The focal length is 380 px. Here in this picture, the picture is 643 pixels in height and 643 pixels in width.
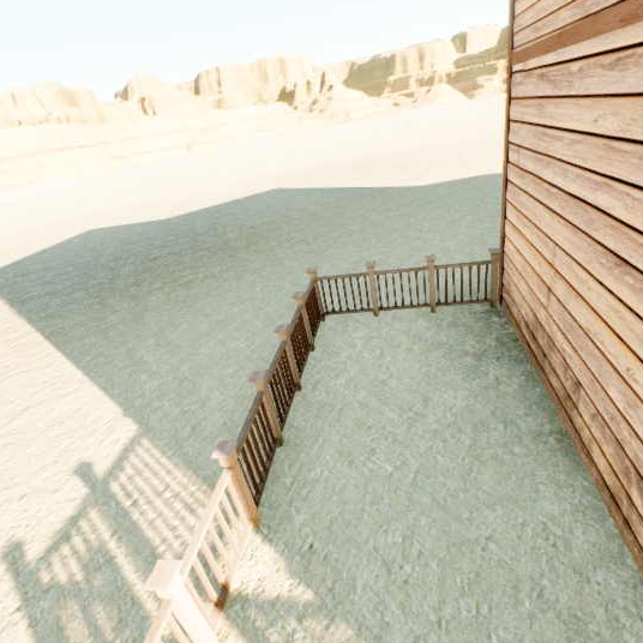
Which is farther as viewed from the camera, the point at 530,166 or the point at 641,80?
the point at 530,166

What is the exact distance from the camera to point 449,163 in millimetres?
19866

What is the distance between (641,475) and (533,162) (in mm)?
3383

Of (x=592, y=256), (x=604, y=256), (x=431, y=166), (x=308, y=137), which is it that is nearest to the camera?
(x=604, y=256)

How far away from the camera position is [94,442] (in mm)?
5334

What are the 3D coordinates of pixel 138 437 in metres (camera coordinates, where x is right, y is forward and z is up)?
(-2.43, 5.25, -1.53)

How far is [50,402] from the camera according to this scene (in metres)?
6.41

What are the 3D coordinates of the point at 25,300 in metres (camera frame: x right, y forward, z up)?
(-8.64, 11.53, 0.64)

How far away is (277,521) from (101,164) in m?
85.3

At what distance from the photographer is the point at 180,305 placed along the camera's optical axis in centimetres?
908

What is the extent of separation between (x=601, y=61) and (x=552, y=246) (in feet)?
5.67

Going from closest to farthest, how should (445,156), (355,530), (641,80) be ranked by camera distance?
(641,80) → (355,530) → (445,156)

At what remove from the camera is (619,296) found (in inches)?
109

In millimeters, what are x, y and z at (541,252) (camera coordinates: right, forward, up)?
(2546, 4323, 801)

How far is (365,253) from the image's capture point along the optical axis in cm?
997

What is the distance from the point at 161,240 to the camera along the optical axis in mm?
15469

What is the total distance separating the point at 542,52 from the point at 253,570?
5649mm

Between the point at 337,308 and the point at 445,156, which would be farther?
the point at 445,156

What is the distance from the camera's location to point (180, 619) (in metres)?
2.65

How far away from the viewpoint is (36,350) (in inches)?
326

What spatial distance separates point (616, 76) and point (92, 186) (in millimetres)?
58821

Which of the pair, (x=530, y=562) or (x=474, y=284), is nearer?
(x=530, y=562)

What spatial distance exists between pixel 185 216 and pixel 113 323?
1193 cm
